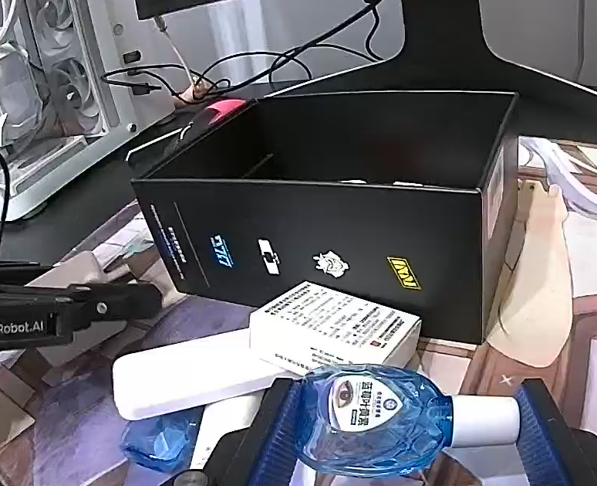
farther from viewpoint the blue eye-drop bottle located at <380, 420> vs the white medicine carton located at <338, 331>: the white medicine carton
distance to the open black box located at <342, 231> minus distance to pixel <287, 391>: 75 mm
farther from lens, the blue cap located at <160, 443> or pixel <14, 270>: pixel <14, 270>
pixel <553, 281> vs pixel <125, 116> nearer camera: pixel <553, 281>
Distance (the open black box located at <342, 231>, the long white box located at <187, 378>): 83 mm
